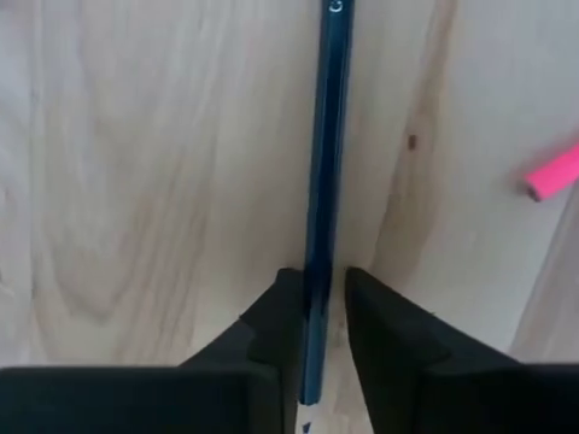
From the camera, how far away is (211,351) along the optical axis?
63mm

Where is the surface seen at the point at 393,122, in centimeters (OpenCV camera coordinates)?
(2.3, -2.1, 8.5)

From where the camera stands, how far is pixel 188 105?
86 mm

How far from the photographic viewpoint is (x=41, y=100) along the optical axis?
0.285 feet

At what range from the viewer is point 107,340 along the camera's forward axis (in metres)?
0.105

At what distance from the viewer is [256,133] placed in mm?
87

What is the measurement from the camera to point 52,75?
0.279 ft

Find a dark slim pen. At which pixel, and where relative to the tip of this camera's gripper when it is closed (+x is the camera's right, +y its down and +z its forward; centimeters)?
[326,145], offset (-0.2, -3.6, -2.4)

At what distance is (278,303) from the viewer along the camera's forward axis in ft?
0.268

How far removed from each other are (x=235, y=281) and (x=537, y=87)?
0.266ft

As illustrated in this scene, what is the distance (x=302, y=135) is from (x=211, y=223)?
0.098 ft

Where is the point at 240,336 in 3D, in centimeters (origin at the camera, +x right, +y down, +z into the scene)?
(-0.8, 2.1, 6.7)

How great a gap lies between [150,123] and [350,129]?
0.045 metres

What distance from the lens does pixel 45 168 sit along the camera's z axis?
9.1 centimetres

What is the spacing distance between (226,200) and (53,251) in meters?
0.047

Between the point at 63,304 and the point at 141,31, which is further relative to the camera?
the point at 63,304
